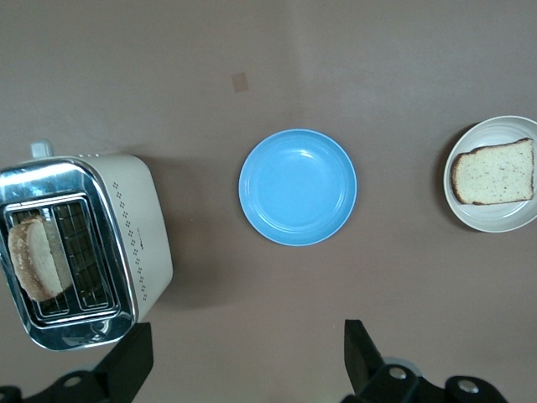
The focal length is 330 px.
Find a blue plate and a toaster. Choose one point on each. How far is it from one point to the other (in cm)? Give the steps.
Blue plate: pixel (297, 180), depth ≈ 56.4 cm
Toaster: pixel (99, 201), depth ≈ 39.2 cm
Offset in the image plane ≈ 25.6 cm
Depth offset = 56.4 - 39.2 = 17.2 cm
Straight-line distance = sqrt(offset in the image plane^2 + depth offset^2) = sqrt(25.6^2 + 17.2^2) = 30.8 cm
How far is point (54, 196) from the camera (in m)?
0.39
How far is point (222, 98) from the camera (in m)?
0.55
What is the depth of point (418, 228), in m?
0.59
